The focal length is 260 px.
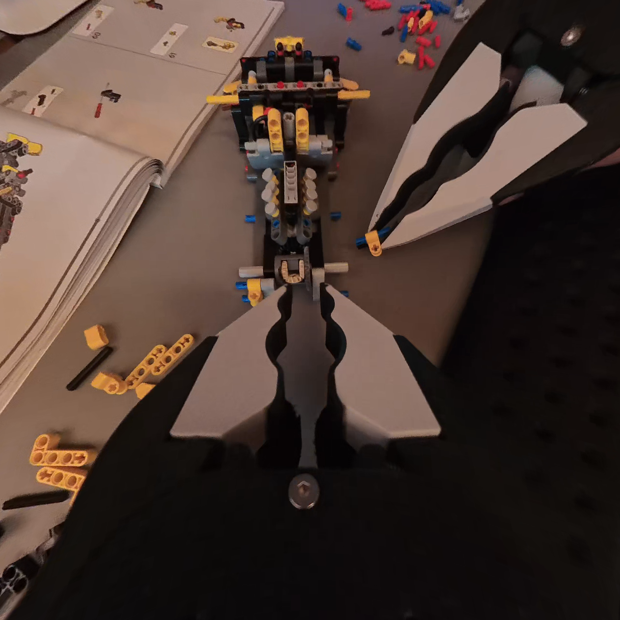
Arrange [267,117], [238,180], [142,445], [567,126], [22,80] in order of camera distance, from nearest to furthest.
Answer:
[142,445], [567,126], [267,117], [238,180], [22,80]

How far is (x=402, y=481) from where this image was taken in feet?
0.168

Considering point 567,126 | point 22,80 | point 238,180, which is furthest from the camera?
point 22,80

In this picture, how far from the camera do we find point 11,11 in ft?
0.921

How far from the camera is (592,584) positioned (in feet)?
0.381

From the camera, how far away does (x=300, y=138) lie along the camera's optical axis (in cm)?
17.1

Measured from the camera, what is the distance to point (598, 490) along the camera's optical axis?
12.8 cm

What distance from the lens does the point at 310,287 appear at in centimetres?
17.4

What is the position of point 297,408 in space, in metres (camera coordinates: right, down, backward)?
(-0.007, 0.060, -0.160)

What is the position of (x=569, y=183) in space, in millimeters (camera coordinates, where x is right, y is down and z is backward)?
(190, -93, -191)

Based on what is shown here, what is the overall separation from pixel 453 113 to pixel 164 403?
0.608ft

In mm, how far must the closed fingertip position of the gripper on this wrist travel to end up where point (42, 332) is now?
179

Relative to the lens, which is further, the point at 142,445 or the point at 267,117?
the point at 267,117

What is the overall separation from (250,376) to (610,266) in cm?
23.6

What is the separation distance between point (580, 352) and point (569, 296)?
3.5 cm

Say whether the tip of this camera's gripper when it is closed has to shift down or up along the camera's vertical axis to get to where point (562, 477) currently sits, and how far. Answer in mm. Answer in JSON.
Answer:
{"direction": "down", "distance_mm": 98}

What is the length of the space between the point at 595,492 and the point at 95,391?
0.913 ft

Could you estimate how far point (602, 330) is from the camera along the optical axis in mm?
154

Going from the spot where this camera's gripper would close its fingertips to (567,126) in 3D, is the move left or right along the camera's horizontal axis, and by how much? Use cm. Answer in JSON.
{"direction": "right", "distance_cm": 11.2}

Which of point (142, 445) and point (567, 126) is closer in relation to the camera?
point (142, 445)

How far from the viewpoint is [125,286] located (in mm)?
185

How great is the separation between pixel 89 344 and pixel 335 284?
164 millimetres

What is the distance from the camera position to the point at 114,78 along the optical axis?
0.248 metres

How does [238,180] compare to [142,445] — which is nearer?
[142,445]

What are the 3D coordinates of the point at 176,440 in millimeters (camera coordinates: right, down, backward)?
(-32, 31, -62)

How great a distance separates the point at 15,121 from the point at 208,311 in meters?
0.212

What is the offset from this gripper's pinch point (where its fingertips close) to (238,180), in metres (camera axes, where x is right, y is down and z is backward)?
(-0.060, -0.093, -0.063)
